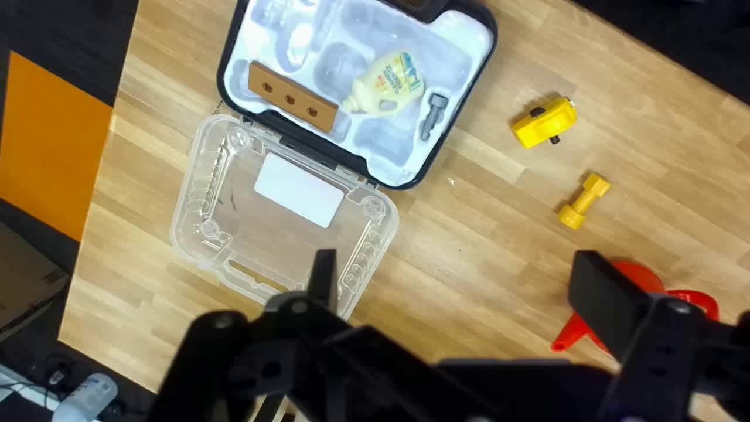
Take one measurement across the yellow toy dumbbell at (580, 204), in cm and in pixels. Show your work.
Actual size ≈ 7.0 cm
Edge pixels: (565, 224), (601, 177)
Size in the image = sqrt((601 - 565)^2 + (224 - 177)^2) = 59 px
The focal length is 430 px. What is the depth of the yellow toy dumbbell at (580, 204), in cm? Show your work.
Distance = focal length * actual size / size in the image = 430 * 7.0 / 59 = 51.0 cm
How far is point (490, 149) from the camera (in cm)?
54.9
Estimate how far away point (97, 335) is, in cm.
83.9
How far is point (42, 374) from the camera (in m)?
2.206
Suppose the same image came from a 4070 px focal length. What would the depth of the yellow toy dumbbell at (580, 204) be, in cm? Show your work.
Distance = focal length * actual size / size in the image = 4070 * 7.0 / 59 = 482.9 cm
